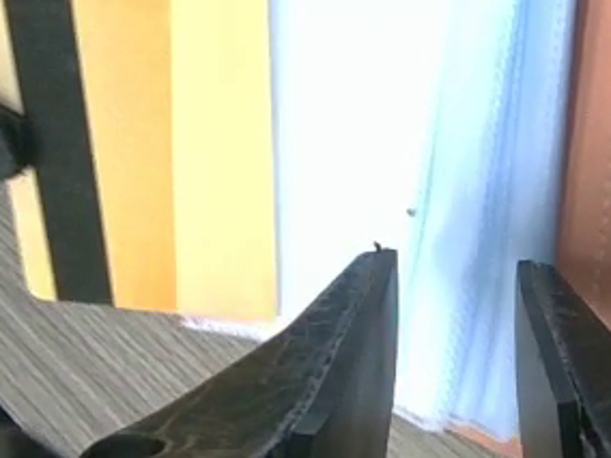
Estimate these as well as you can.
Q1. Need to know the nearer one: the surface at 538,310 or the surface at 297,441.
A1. The surface at 297,441.

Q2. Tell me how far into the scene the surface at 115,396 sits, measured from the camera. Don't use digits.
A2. Twenty-five centimetres.

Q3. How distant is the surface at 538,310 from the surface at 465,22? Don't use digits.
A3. Five centimetres.

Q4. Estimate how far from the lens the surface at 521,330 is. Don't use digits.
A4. Thirteen centimetres.

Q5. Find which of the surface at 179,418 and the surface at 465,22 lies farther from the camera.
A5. The surface at 465,22.

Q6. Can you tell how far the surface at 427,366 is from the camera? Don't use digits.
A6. Seventeen centimetres.

